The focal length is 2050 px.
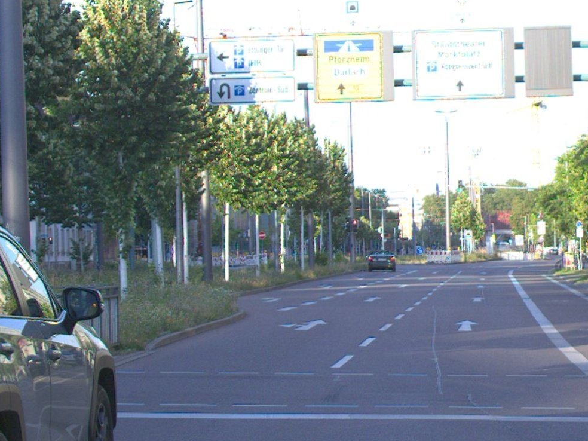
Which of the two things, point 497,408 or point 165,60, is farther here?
point 165,60

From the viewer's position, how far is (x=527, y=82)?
5544cm

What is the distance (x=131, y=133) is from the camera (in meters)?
43.3

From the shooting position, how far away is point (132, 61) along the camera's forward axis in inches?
1684

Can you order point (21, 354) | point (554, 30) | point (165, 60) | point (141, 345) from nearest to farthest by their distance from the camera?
point (21, 354) → point (141, 345) → point (165, 60) → point (554, 30)

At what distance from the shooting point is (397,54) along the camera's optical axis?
55857 mm

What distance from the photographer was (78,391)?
397 inches

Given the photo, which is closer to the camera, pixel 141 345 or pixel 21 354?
pixel 21 354

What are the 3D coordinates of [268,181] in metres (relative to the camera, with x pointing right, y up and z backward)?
(-0.91, 1.39, -73.65)

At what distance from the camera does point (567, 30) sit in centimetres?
5541

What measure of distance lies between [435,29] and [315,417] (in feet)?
126

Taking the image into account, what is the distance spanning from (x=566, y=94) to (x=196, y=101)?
14.5 m

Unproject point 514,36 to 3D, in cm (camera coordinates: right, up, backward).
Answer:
(599, 496, -5548)

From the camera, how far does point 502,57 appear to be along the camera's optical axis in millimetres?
55508

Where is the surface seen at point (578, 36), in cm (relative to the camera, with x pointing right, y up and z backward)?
(773, 498, -5536)

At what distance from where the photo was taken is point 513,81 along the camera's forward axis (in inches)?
2185

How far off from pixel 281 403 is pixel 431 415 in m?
2.10

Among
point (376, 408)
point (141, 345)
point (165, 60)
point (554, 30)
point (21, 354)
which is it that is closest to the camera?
point (21, 354)

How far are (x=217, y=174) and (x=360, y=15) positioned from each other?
9445 millimetres

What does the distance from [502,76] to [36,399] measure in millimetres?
47150

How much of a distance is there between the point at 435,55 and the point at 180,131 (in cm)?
1365

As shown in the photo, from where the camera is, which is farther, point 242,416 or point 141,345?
point 141,345

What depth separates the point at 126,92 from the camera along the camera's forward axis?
44282 millimetres
